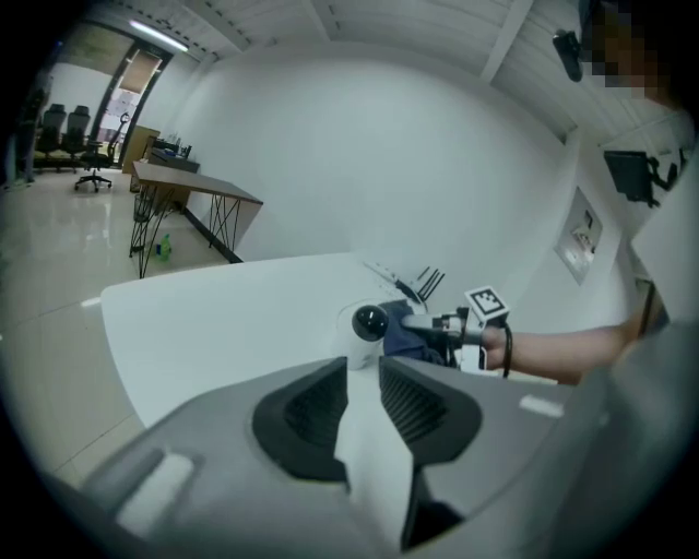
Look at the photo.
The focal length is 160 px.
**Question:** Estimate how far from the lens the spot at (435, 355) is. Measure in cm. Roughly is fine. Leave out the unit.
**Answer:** 26

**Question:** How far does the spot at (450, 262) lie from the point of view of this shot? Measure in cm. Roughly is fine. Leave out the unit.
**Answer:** 104

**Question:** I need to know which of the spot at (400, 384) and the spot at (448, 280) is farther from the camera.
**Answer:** spot at (448, 280)

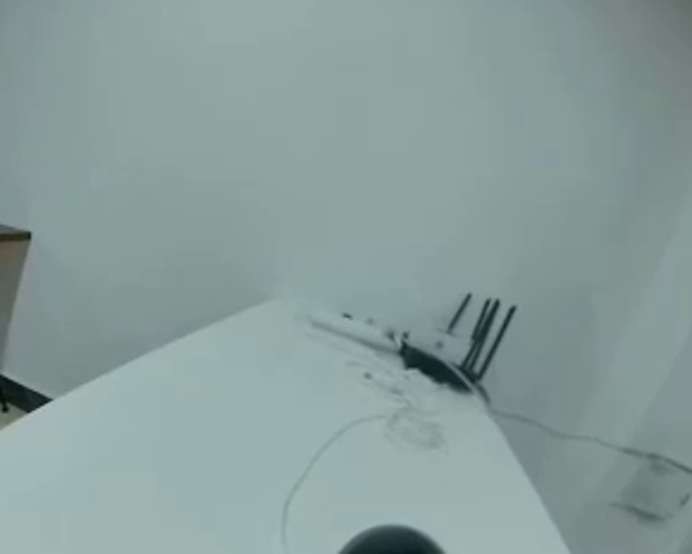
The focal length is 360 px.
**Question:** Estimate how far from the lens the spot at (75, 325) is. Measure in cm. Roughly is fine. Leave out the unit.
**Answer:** 108

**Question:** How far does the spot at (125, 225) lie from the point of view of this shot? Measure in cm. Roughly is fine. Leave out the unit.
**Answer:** 105

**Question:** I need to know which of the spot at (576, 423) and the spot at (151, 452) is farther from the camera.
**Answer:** spot at (576, 423)

